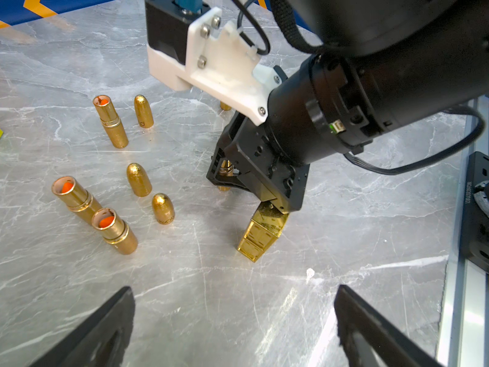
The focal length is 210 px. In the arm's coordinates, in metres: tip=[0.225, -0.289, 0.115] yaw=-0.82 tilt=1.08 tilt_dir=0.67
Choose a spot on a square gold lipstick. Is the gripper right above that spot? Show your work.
Square gold lipstick: pixel (262, 232)
Where the gripper would land: (218, 312)
Offset right in the picture ≈ 0.025 m
Offset up in the picture ≈ 0.045 m
Picture right, in the arm's axes = (cos(yaw), sin(yaw)) = (cos(-0.82), sin(-0.82)) = (0.682, -0.731)
Picture up, in the arm's axes = (-sin(yaw), cos(yaw)) = (0.731, 0.682)
Move = offset right · picture right + offset up · picture up = 0.025 · (0.682, -0.731) + 0.045 · (0.731, 0.682) = (0.050, 0.012) m
New position = tip + move = (0.225, -0.289) + (0.050, 0.012) = (0.275, -0.277) m
Distance to move = √(0.050² + 0.012²) = 0.051 m
Lined up (within 0.02 m)? 0.051 ≥ 0.02, so no
